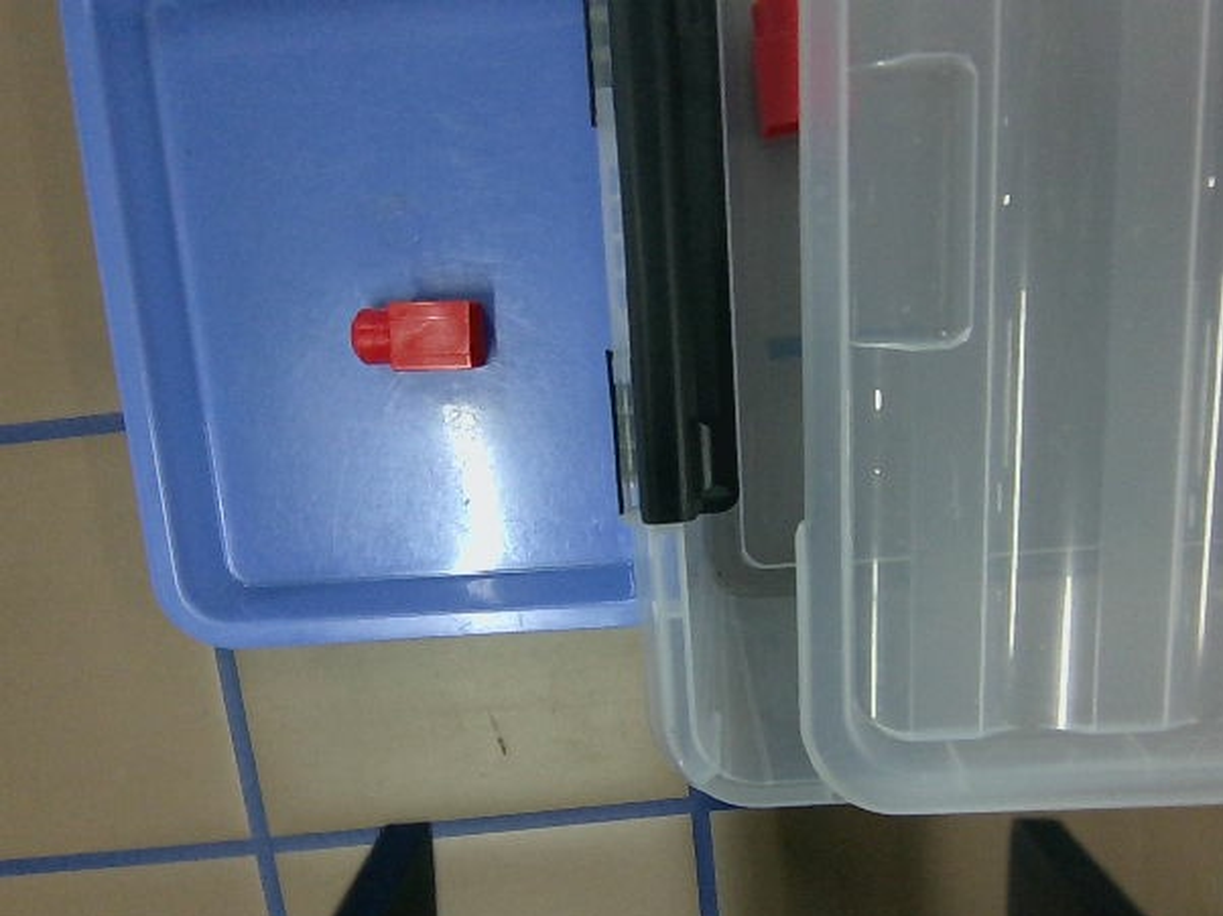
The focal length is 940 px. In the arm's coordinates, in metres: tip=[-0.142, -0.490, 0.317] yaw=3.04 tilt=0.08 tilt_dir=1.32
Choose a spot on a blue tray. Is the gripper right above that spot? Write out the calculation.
Blue tray: pixel (305, 163)
Going straight down, the gripper lands at: (699, 587)
Error right in the picture ≈ -0.180 m
Error up in the picture ≈ 0.157 m
Picture right, in the arm's axes = (cos(yaw), sin(yaw)) = (cos(3.04), sin(3.04)) = (-0.995, 0.101)
Picture up, in the arm's axes = (-sin(yaw), cos(yaw)) = (-0.101, -0.995)
Move = error right · picture right + error up · picture up = -0.180 · (-0.995, 0.101) + 0.157 · (-0.101, -0.995) = (0.163, -0.174) m
New position = tip + move = (-0.142, -0.490) + (0.163, -0.174) = (0.021, -0.664) m
Distance to move = √(0.163² + (-0.174)²) = 0.238 m
Lined up (within 0.02 m)? 0.238 ≥ 0.02, so no
